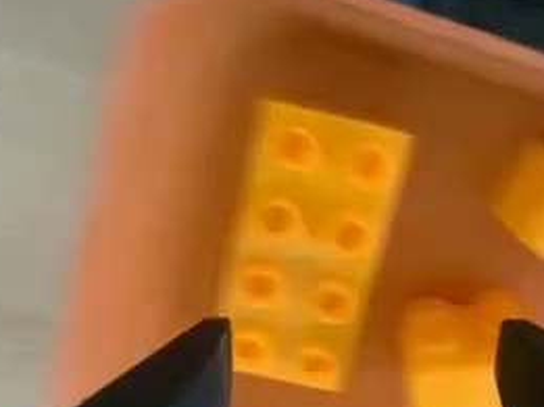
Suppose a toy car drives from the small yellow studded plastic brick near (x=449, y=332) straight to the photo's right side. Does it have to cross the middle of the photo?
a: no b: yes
a
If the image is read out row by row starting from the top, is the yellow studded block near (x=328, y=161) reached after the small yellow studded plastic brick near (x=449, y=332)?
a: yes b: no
b
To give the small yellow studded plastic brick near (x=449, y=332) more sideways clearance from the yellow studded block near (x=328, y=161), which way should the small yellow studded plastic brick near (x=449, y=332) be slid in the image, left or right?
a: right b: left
a
